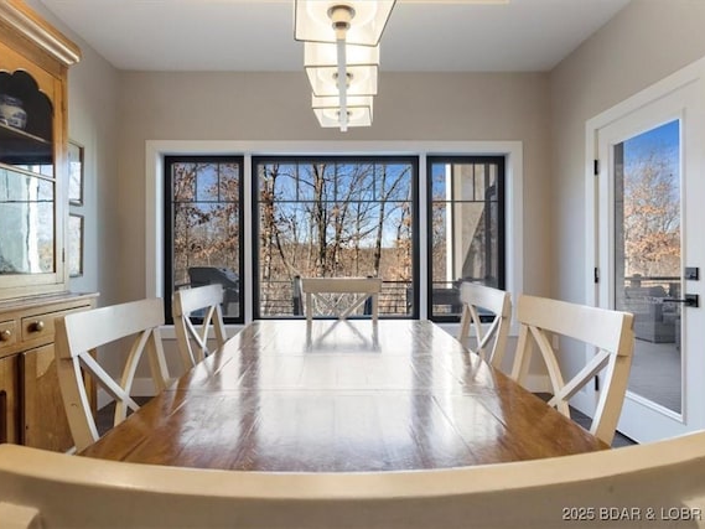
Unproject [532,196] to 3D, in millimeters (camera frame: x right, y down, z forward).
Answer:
(1401, -532, 3678)

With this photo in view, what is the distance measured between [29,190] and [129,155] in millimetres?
1584

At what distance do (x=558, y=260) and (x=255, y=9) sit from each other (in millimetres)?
2723

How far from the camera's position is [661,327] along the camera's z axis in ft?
8.22

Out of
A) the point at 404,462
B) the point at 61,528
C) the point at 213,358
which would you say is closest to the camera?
the point at 61,528

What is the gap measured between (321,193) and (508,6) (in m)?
1.84

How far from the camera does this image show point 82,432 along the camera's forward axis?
3.52 ft

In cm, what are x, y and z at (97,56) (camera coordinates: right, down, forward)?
(-179, -146, 323)

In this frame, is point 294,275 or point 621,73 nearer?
point 621,73

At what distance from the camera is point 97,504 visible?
298 millimetres

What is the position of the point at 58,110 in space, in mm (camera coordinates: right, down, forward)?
(-1422, -743, 2234)

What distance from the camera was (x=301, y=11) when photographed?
1.32 m

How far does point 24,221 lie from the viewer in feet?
6.70

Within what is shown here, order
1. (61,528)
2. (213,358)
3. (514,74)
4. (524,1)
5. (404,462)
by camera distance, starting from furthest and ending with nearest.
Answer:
1. (514,74)
2. (524,1)
3. (213,358)
4. (404,462)
5. (61,528)

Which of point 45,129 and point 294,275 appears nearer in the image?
point 45,129

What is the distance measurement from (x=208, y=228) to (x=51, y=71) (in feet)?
5.61

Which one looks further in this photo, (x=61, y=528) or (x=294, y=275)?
(x=294, y=275)

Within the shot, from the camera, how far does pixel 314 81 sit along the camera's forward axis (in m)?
1.78

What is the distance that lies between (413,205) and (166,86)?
214cm

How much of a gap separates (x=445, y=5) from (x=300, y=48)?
1024 millimetres

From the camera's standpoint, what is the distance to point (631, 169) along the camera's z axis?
109 inches

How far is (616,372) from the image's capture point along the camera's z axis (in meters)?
1.10

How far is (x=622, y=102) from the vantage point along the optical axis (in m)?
2.77
